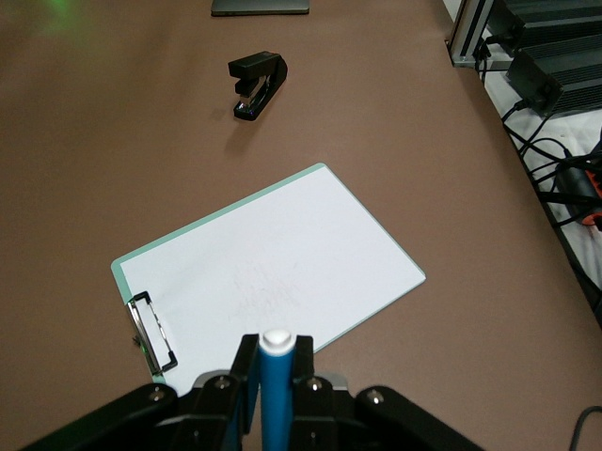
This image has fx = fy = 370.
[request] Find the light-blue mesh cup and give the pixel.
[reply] not in this picture
